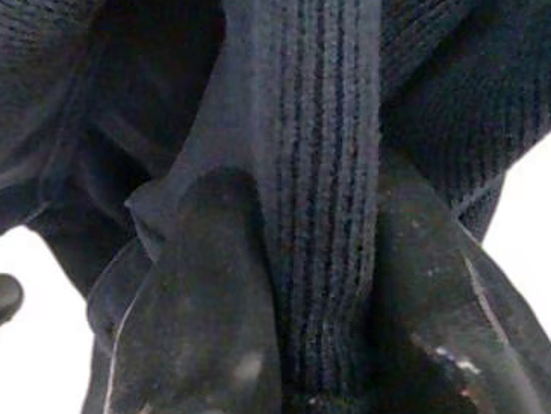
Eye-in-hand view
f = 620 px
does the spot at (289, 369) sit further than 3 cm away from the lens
Yes.
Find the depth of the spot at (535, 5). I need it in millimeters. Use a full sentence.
The range from the camera to the spot at (535, 5) is 73 mm.
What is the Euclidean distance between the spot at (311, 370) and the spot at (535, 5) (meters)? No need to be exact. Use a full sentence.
A string stretched from the spot at (311, 370) to the spot at (535, 5) would measure 0.05 m.
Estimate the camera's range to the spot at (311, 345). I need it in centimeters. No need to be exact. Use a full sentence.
The distance from the camera to the spot at (311, 345) is 6 cm.
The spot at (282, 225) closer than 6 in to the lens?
Yes.
